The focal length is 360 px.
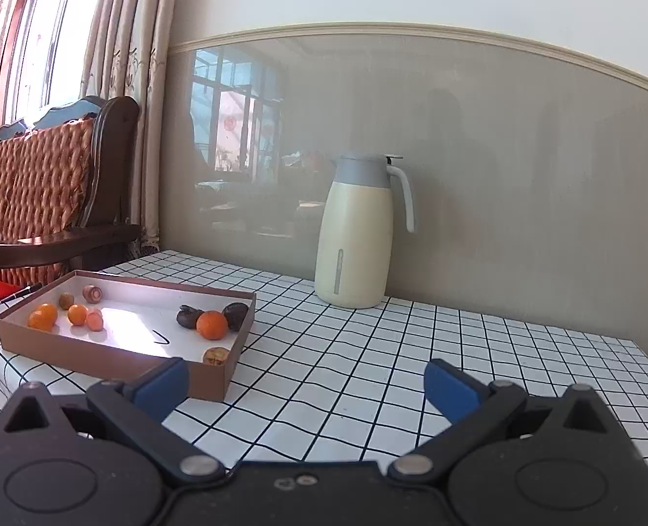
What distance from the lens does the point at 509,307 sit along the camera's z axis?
2.191 feet

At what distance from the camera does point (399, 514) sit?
0.044 meters

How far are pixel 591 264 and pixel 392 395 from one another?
0.528 m

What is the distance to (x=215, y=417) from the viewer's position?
322 millimetres

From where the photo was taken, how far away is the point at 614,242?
22.31 inches

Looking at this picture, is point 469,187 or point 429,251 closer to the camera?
point 469,187

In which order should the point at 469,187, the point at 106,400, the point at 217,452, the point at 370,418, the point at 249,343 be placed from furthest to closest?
the point at 469,187 → the point at 249,343 → the point at 370,418 → the point at 217,452 → the point at 106,400

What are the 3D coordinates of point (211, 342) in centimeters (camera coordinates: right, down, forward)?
(-14.9, 10.6, 46.1)

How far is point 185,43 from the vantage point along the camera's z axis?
2.563 feet

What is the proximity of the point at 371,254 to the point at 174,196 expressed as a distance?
1.846ft

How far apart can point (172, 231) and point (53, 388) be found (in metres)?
0.656

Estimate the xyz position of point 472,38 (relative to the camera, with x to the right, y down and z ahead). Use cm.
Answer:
(30.1, -45.1, 58.3)

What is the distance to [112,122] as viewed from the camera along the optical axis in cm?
73.4

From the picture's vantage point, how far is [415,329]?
1.889 feet

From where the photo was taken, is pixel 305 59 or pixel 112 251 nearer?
pixel 305 59

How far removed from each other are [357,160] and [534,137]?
14.13 inches

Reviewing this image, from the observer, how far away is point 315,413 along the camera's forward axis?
1.148 feet

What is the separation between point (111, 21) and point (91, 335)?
0.910 metres

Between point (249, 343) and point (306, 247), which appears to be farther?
point (306, 247)

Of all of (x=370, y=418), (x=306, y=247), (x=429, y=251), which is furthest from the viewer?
(x=306, y=247)

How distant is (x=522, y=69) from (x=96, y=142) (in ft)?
3.147

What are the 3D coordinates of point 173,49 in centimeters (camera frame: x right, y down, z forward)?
(-39.7, -58.2, 79.8)

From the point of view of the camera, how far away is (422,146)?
670mm
